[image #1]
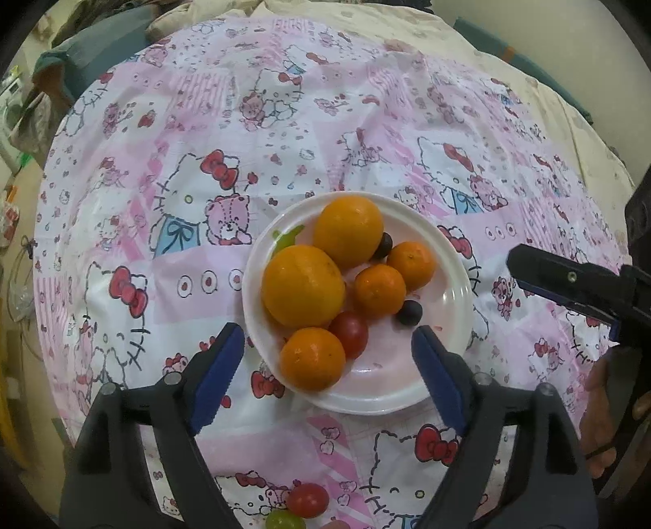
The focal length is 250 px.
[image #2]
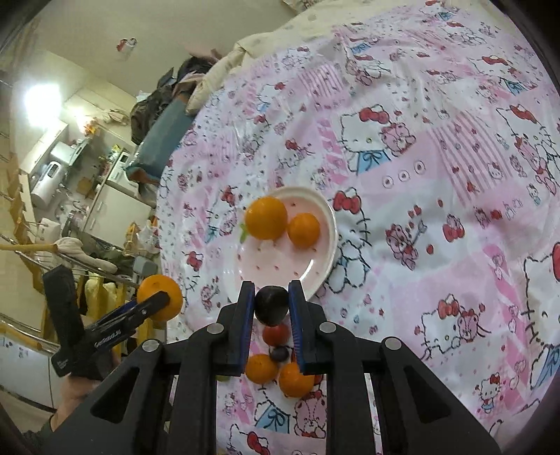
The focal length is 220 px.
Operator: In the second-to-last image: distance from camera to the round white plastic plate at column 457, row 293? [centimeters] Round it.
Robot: Relative to the camera, the round white plastic plate at column 457, row 293 sits at a depth of 21cm.
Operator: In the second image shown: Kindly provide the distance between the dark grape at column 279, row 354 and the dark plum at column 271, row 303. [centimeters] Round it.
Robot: The real-world distance between the dark grape at column 279, row 354 and the dark plum at column 271, row 303 is approximately 17cm.
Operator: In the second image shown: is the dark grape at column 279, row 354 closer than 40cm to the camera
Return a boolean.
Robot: True
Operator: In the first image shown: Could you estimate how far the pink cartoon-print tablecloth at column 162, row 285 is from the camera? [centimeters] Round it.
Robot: The z-distance from the camera to the pink cartoon-print tablecloth at column 162, row 285 is 18cm.
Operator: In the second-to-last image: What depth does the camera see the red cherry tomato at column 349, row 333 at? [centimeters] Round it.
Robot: From the lens, the red cherry tomato at column 349, row 333 is about 18cm away.
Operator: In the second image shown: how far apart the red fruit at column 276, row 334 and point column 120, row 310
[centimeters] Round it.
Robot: The distance separating the red fruit at column 276, row 334 and point column 120, row 310 is roughly 22cm.
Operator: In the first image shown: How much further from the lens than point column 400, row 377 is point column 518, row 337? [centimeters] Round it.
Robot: Behind point column 400, row 377, at a greater camera distance, sits point column 518, row 337, by 4cm.
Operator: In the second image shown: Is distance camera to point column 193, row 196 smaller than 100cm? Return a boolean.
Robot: True
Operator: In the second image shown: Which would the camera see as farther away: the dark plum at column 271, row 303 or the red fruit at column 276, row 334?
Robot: Seen from the camera, of the dark plum at column 271, row 303 and the red fruit at column 276, row 334 the further one is the red fruit.
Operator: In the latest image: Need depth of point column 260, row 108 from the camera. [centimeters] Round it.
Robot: The estimated depth of point column 260, row 108 from the camera is 48cm.
